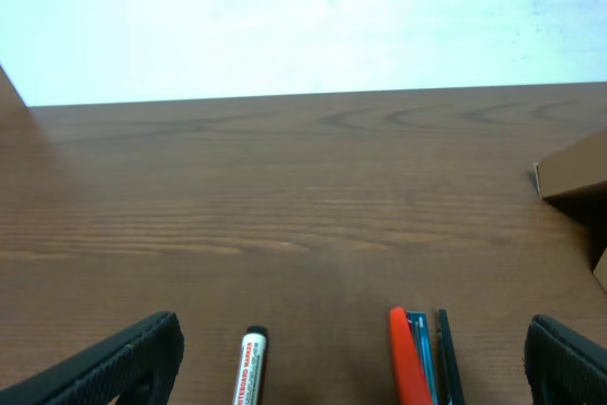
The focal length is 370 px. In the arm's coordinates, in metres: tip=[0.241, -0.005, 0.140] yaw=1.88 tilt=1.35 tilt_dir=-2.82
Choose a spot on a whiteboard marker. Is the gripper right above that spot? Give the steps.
Whiteboard marker: at (249, 379)
Where the gripper would land: below the picture
Error right in the picture ≈ -0.068 m
Error up in the picture ≈ 0.056 m
Picture right, in the arm's axes = (cos(yaw), sin(yaw)) = (cos(1.88), sin(1.88)) = (-0.304, 0.953)
Picture up, in the arm's axes = (-sin(yaw), cos(yaw)) = (-0.953, -0.304)
Move = error right · picture right + error up · picture up = -0.068 · (-0.304, 0.953) + 0.056 · (-0.953, -0.304) = (-0.033, -0.082) m
Target = tip + move = (0.241, -0.005) + (-0.033, -0.082) = (0.208, -0.087) m
Length of the move = √((-0.033)² + (-0.082)²) = 0.088 m
Lined up (within 0.02 m)? 0.088 ≥ 0.02, so no
